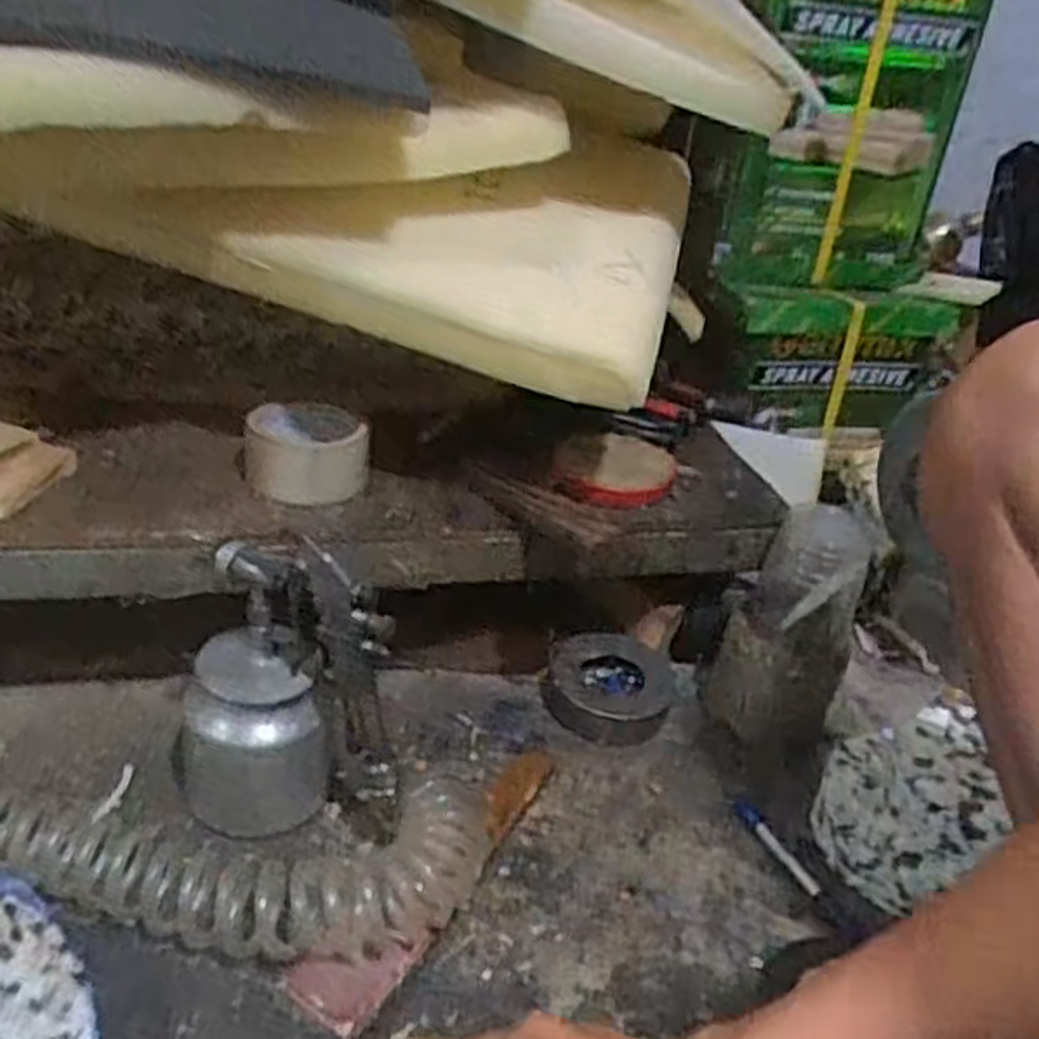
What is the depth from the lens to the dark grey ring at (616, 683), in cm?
83.1
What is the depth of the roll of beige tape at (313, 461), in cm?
75.1
